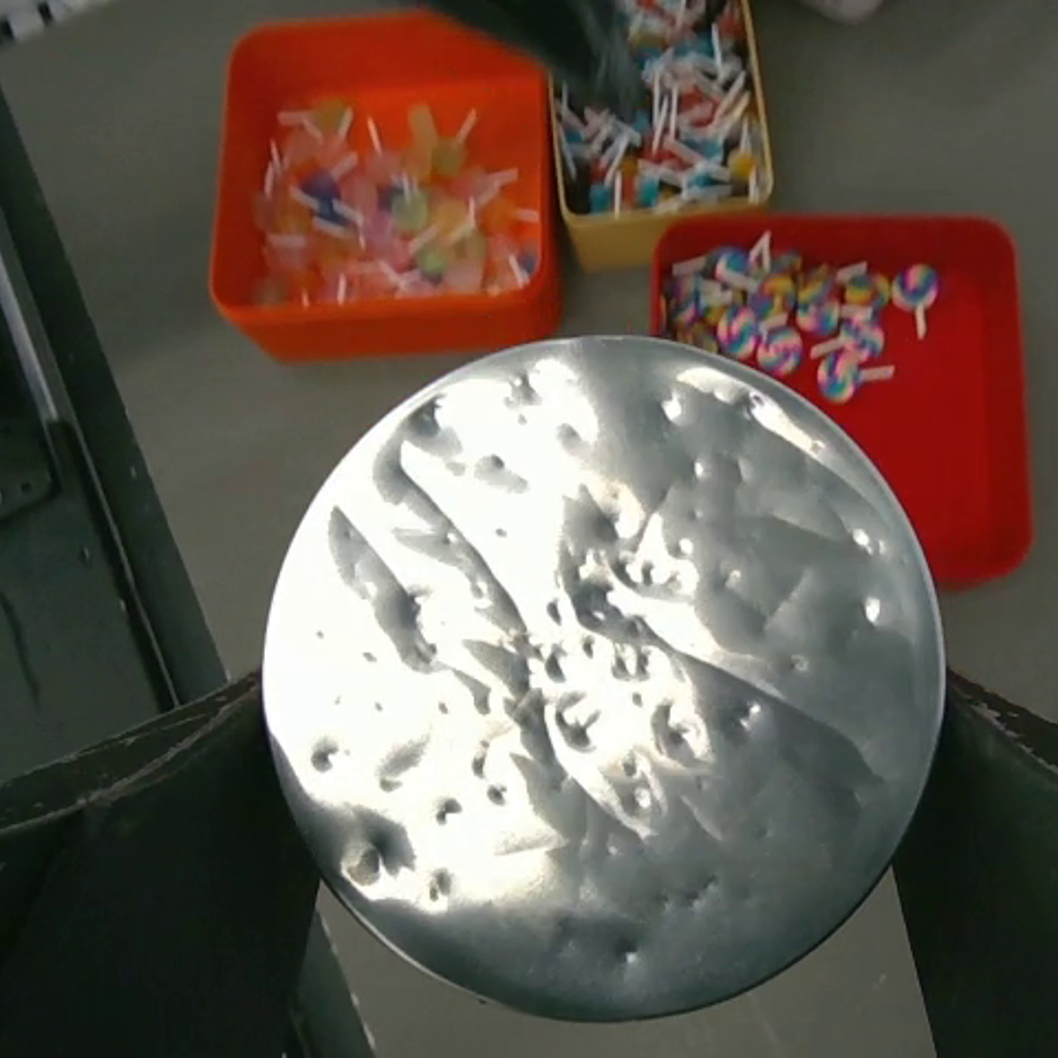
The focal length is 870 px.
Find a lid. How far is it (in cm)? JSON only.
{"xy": [605, 671], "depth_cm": 10.2}
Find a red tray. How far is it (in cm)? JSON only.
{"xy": [944, 430], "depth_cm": 47.1}
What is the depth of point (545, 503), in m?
0.106
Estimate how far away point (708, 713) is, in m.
0.100
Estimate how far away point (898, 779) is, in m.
0.099
